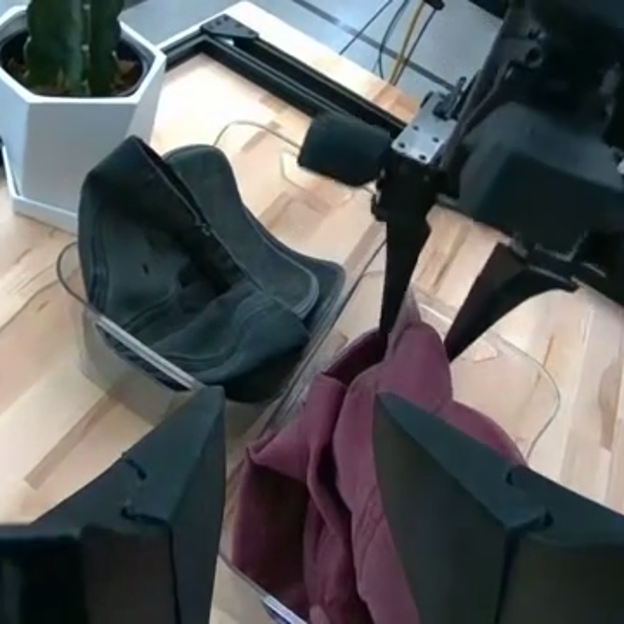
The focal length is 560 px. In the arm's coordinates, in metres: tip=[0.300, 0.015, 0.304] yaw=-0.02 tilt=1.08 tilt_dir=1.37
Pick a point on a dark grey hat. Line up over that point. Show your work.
Dark grey hat: pixel (191, 260)
Spot straight below the gripper: below the picture
Error right in the picture ≈ 0.011 m
Error up in the picture ≈ 0.276 m
Picture right, in the arm's axes = (cos(yaw), sin(yaw)) = (cos(-0.02), sin(-0.02)) = (1.000, -0.020)
Picture up, in the arm's axes = (-sin(yaw), cos(yaw)) = (0.020, 1.000)
Move = error right × picture right + error up × picture up = 0.011 × (1.000, -0.020) + 0.276 × (0.020, 1.000) = (0.017, 0.276) m
Target = tip + move = (0.300, 0.015) + (0.017, 0.276) = (0.317, 0.291) m
Distance to move = √(0.017² + 0.276²) = 0.277 m
Already lined up (within 0.02 m)? 0.277 ≥ 0.02, so no
